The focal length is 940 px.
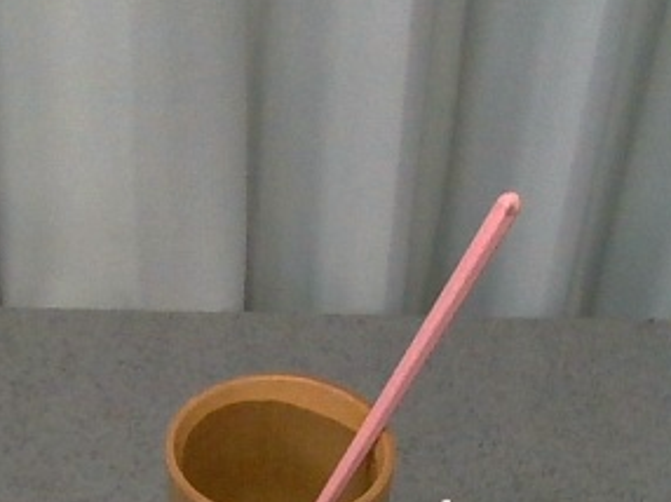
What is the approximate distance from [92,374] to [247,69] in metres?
0.216

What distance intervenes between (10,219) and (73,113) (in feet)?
0.317

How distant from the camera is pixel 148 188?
0.585m

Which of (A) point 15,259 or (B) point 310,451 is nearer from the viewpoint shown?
(B) point 310,451

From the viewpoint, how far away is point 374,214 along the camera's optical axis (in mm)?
630

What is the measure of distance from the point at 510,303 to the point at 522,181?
92 mm

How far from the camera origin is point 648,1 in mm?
613

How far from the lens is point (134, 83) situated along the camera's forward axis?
1.796ft

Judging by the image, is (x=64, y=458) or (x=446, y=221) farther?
(x=446, y=221)

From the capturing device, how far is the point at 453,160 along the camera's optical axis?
662mm

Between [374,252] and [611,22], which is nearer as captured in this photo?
[611,22]

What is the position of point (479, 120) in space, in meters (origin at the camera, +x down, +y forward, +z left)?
(-0.088, 0.650, -0.096)

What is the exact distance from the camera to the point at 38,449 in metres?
0.505

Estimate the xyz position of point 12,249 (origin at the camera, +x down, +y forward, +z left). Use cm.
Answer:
(-0.1, 62.8, 22.4)

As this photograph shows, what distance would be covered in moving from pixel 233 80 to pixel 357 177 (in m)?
0.105

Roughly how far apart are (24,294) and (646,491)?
16.42 inches

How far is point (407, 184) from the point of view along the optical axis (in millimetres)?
623

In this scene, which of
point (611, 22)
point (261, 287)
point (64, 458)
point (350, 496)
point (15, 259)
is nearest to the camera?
point (350, 496)

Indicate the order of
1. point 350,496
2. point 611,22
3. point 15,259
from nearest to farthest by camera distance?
point 350,496
point 611,22
point 15,259

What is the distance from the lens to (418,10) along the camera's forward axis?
0.563 meters

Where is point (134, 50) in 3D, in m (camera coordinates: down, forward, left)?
(-0.117, 0.537, 0.117)

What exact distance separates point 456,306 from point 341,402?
0.250 feet

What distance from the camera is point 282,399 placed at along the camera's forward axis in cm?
37.2
